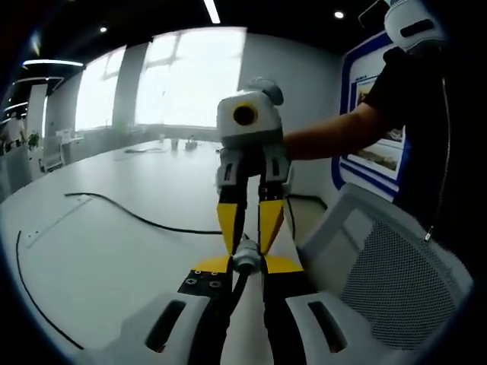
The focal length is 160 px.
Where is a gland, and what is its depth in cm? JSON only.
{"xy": [245, 258], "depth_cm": 10.9}
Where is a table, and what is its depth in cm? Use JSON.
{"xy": [129, 262], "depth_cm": 18.8}
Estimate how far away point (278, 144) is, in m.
0.19
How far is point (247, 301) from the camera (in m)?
0.18
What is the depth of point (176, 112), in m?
2.18
